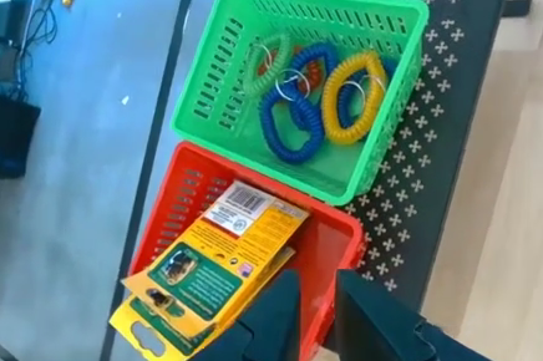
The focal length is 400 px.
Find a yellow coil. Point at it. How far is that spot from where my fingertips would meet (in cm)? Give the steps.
Where the fingertips would meet: at (315, 288), depth ~ 11.0 cm
Yellow coil: at (344, 137), depth ~ 25.9 cm
Forward = object depth - fingertip depth = 25.9 - 11.0 = 14.9 cm
Right of the fingertips ~ 3.3 cm
Down from the fingertips ~ -7.1 cm
Distance = sqrt(forward**2 + right**2 + down**2) = sqrt(14.9**2 + 3.3**2 + (-7.1)**2) = 16.8 cm
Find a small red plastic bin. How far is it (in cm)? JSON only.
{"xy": [328, 240], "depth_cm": 27.5}
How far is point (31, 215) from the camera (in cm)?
235.6
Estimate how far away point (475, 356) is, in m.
0.062
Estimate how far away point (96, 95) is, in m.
2.152
